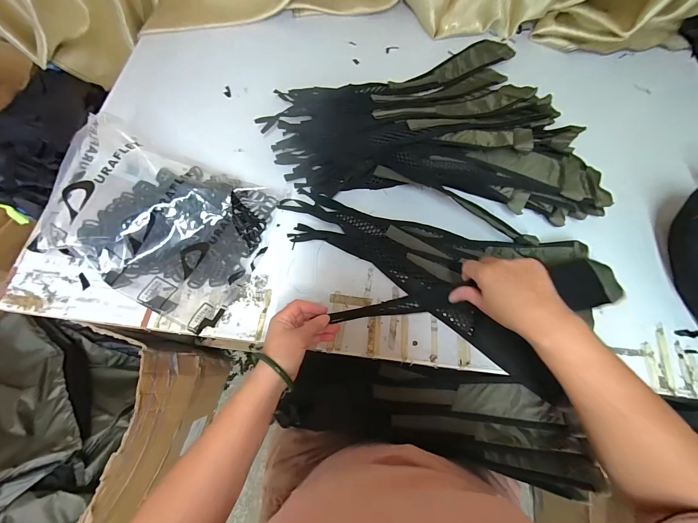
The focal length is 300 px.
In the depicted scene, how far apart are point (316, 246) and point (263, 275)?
0.339ft

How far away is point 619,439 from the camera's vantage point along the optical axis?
0.29 meters

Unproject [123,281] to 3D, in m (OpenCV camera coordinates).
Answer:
(-0.359, 0.032, 0.484)

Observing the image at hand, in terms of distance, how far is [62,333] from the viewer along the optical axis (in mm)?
778

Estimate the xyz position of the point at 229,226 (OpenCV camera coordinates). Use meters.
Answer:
(-0.205, -0.061, 0.524)

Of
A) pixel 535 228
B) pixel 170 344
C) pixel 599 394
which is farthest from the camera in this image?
pixel 170 344

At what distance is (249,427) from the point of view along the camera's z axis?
359 mm

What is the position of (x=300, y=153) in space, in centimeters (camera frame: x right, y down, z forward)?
(-9.4, -20.8, 58.7)

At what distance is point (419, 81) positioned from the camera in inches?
25.98

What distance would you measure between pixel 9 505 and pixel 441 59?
1.24 m

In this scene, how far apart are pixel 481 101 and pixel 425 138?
0.17m

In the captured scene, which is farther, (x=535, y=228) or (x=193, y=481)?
(x=535, y=228)

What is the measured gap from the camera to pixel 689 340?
18.27 inches

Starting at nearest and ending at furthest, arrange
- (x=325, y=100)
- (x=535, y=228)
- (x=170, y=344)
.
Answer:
1. (x=535, y=228)
2. (x=325, y=100)
3. (x=170, y=344)

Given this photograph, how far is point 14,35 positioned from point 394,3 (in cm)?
112.1

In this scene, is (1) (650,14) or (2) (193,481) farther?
(1) (650,14)

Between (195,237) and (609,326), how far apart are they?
2.255 ft

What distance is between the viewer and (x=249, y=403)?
365 millimetres

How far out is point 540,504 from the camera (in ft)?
3.16

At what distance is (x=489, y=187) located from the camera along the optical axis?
52.8 centimetres

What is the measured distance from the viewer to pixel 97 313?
0.50m

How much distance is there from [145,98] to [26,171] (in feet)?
1.26
